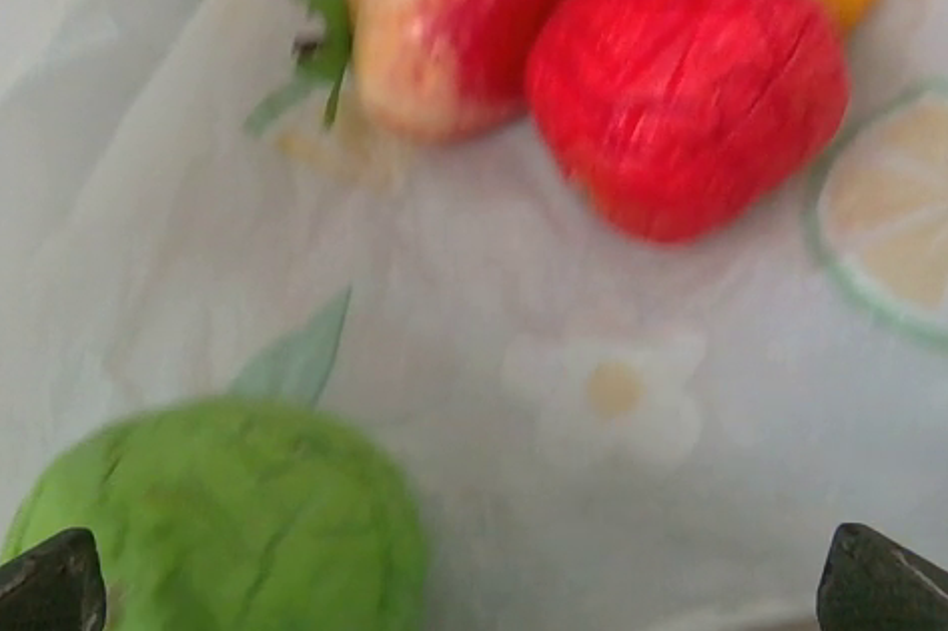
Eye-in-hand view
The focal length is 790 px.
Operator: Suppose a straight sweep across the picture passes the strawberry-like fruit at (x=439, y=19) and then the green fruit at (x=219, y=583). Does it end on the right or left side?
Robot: Left.
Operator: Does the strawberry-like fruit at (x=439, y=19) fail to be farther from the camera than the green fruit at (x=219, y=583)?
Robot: No.
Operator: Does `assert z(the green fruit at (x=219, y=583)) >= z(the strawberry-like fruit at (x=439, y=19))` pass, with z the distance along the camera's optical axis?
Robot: No.
